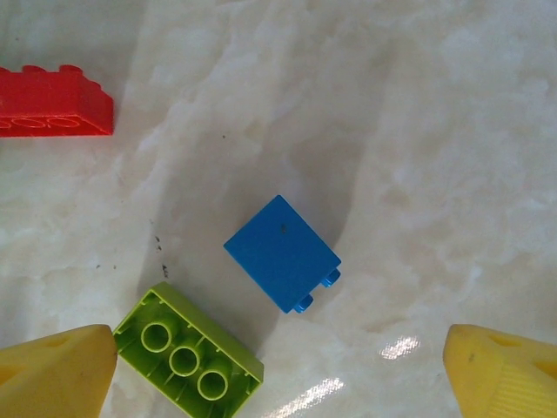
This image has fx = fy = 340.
If a horizontal line sweeps down the photo from its top edge, which would it touch first, the blue lego located at column 277, row 248 or the red lego located at column 43, row 104?
the red lego
From the camera's view, to catch the blue lego located at column 277, row 248 before it topples sideways into the red lego located at column 43, row 104, put the support on its right or left side?
left
Seen from the camera, to align the gripper with the red lego located at column 43, row 104, should I move the gripper right or left?
left
